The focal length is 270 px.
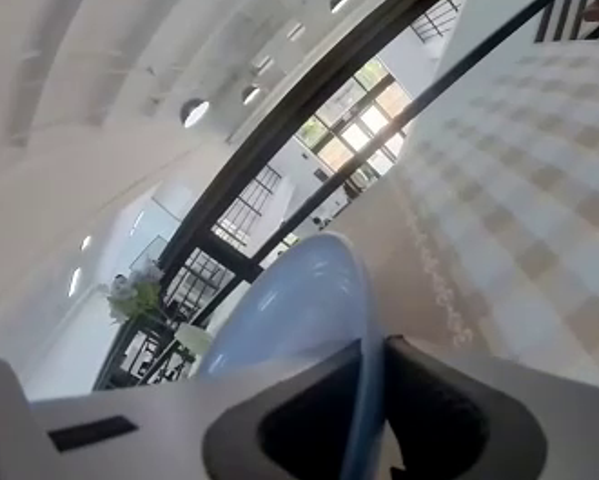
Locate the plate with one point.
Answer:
(291,299)

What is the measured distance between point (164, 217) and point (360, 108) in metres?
5.900

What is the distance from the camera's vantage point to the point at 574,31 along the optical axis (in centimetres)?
109.2

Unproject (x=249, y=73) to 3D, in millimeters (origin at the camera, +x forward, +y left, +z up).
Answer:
(6132, 1397, 3952)

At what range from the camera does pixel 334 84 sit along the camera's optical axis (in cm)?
57.2

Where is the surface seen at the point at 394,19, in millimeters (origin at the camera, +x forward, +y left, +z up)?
(462, -182, 485)

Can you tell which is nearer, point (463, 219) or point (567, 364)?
point (567, 364)

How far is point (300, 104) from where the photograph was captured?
1.976 ft

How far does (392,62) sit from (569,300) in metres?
8.148

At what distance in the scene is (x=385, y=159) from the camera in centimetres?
810.4

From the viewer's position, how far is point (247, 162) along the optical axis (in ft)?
2.295

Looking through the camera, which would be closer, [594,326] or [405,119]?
[594,326]

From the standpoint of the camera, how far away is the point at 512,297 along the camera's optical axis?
0.180m

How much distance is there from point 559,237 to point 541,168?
0.101m

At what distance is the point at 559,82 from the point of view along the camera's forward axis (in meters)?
0.236

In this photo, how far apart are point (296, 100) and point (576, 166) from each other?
573 mm

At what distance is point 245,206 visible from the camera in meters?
6.572

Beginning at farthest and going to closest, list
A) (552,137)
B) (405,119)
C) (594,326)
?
(405,119) → (552,137) → (594,326)
